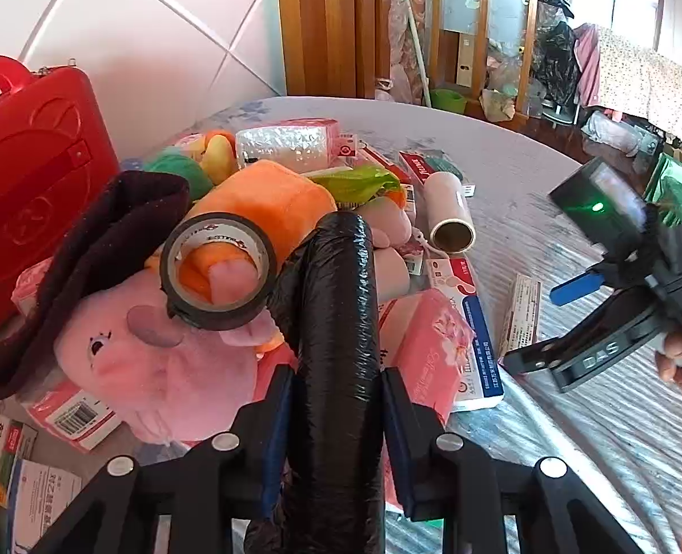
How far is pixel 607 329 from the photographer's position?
0.514ft

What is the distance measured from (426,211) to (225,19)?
657mm

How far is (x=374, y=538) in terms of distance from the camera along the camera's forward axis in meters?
0.084

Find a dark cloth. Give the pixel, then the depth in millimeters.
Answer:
[107, 255], 152 millimeters

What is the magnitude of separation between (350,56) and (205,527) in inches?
41.11

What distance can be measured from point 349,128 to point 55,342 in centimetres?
56.1

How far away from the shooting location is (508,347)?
0.817 ft

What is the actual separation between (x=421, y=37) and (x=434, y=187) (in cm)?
117.8

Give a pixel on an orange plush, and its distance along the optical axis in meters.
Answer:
(267, 203), 0.185 meters

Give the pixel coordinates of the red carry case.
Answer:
(4,186)

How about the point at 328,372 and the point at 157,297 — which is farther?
the point at 157,297

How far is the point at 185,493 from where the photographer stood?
2.31 inches

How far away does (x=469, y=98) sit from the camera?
138.4 centimetres

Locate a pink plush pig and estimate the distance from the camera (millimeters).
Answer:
[152, 352], 134 millimeters

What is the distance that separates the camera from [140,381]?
0.127 meters

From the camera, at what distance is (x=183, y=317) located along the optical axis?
142mm

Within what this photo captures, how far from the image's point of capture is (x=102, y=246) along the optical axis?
148 millimetres

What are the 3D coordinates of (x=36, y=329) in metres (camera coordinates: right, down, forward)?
(-0.155, 0.026, 0.127)

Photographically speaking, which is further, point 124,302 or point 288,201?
point 288,201

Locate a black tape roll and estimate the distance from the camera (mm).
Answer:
(218, 272), 161 mm

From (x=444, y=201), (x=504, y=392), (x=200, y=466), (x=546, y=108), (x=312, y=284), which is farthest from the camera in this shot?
(x=546, y=108)

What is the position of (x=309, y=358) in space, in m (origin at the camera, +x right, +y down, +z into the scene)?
(-0.010, 0.028, 0.116)
